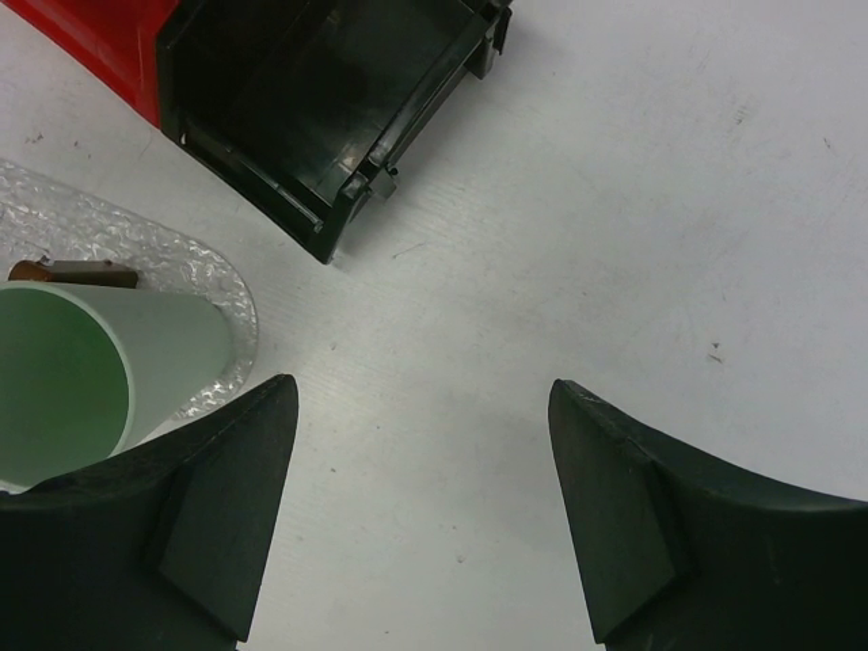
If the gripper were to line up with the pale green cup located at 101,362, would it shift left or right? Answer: left
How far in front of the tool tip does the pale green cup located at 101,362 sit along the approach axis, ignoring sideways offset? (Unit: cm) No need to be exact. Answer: around 9 cm
